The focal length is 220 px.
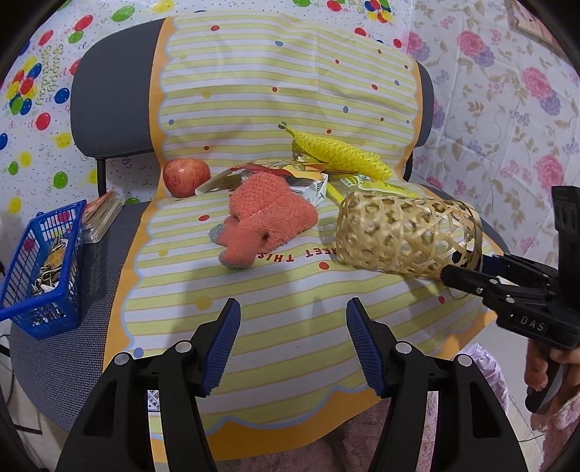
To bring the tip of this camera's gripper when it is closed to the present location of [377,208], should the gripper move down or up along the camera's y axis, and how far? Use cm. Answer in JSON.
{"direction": "up", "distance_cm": 6.7}

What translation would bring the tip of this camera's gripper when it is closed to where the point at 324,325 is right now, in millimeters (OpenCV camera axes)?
(26, 26, 35)

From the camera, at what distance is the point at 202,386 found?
61mm

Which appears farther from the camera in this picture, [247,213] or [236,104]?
[236,104]

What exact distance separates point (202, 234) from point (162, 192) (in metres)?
0.173

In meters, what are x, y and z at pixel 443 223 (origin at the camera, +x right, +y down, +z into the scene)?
(0.135, -0.021, 0.165)

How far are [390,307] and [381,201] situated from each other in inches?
3.84

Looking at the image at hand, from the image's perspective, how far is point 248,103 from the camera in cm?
30.5

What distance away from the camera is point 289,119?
0.349m

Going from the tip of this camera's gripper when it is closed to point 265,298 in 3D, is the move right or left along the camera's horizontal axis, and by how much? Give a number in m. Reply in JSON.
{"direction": "left", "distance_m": 0.022}

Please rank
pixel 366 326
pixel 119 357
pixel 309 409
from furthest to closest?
pixel 309 409, pixel 366 326, pixel 119 357

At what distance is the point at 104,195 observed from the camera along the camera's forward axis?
263 millimetres

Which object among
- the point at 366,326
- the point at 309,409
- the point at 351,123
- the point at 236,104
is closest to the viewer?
the point at 366,326

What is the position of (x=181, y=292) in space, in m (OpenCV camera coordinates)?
(-0.100, 0.040, 0.181)

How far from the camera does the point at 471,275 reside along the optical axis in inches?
5.10

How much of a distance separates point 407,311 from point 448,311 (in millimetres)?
60

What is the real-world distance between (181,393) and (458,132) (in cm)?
84.6

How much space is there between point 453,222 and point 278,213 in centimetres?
17.0

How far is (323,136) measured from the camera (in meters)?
0.395

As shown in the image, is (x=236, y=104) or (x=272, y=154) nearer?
(x=236, y=104)

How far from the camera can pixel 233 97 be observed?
11.53 inches

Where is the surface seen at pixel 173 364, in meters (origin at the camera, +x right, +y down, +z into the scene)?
(-0.042, 0.041, 0.063)

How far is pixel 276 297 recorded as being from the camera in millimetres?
184

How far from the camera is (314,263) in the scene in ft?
0.688

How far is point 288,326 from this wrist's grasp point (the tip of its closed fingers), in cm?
4.2

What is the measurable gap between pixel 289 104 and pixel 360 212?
0.273 metres

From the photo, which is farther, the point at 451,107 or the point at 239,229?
the point at 451,107
